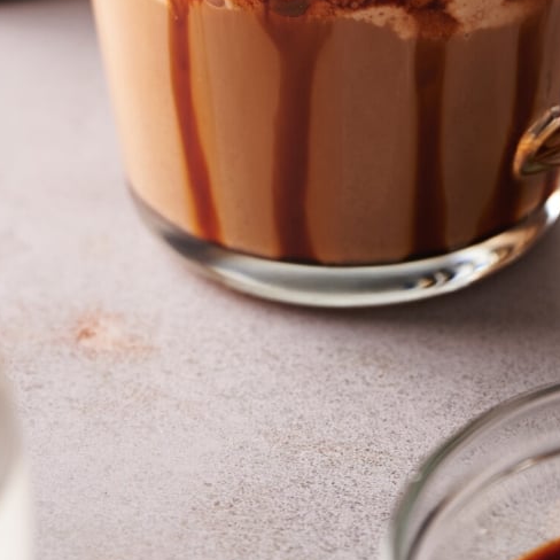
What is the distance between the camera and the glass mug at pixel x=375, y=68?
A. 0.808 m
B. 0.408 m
B.
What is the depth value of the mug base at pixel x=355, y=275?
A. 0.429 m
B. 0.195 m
A.
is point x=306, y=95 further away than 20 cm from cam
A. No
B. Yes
B.
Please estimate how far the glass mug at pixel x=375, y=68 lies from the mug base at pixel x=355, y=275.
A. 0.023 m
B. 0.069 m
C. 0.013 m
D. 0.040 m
D.
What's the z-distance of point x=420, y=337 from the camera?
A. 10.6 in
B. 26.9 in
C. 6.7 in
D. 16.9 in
D.
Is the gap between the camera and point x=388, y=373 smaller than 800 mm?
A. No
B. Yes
B.
